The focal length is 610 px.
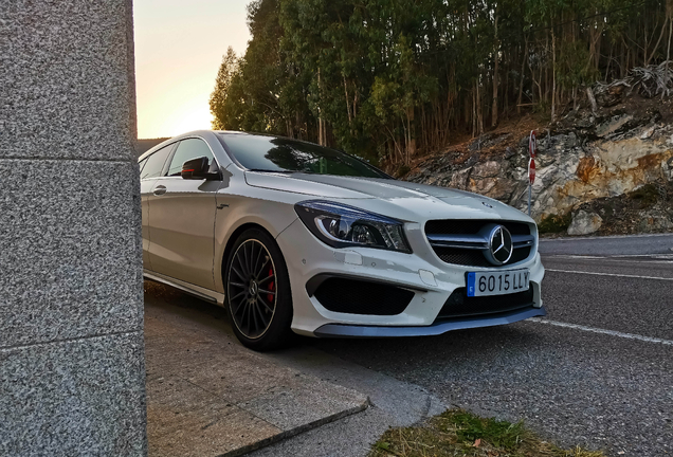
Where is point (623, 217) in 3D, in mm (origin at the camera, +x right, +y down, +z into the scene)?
(7713, -298, 16281)

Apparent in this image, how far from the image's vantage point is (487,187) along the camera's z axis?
1941 centimetres

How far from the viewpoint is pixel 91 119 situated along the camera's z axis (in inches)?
73.1

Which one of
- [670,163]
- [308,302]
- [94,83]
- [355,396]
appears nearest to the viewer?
[94,83]

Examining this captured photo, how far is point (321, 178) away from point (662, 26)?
20406 millimetres

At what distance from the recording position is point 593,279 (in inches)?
272

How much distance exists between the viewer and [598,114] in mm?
18719

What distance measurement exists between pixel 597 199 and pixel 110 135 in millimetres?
17252

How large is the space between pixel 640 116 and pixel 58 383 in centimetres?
1908

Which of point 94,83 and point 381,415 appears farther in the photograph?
point 381,415

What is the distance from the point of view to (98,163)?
1877 mm

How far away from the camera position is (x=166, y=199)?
4.69 m

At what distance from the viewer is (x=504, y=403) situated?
285cm

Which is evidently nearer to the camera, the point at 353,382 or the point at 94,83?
the point at 94,83

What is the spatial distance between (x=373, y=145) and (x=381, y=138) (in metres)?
0.81

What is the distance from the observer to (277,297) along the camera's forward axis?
3424mm

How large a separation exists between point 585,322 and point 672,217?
1307 cm

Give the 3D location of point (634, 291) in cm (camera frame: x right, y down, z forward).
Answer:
(294, 62, 599)

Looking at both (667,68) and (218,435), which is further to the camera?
(667,68)

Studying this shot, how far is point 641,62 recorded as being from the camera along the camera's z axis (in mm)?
22094

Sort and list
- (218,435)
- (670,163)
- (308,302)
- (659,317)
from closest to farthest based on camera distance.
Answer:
(218,435) < (308,302) < (659,317) < (670,163)

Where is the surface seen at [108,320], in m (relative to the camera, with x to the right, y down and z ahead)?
(-0.71, 0.28, 1.88)

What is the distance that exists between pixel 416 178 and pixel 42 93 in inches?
834
